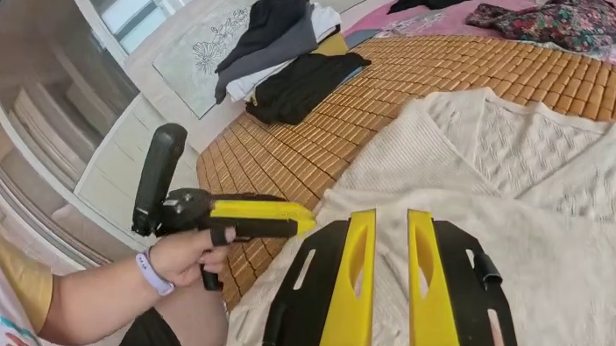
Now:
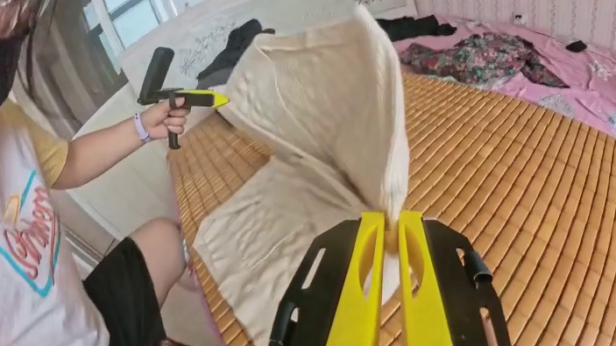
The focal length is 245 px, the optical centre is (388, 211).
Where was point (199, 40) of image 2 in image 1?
[215, 29]
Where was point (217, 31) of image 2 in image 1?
[236, 15]
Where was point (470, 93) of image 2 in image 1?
[591, 65]
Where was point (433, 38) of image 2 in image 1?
out of view
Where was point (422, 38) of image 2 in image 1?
out of view
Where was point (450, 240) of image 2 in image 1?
on the gripper
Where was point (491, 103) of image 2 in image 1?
out of view
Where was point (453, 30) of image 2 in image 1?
out of view
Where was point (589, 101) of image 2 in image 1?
out of view
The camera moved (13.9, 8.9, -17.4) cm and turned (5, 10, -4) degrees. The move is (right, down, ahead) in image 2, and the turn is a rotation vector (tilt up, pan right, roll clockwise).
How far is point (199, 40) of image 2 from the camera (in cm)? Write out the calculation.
In image 1: (215, 29)
Lens distortion: too large to triangulate
Estimated depth ≈ 77.9 cm
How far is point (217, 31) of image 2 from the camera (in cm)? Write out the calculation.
In image 1: (236, 15)
Lens distortion: too large to triangulate
Estimated depth ≈ 81.7 cm
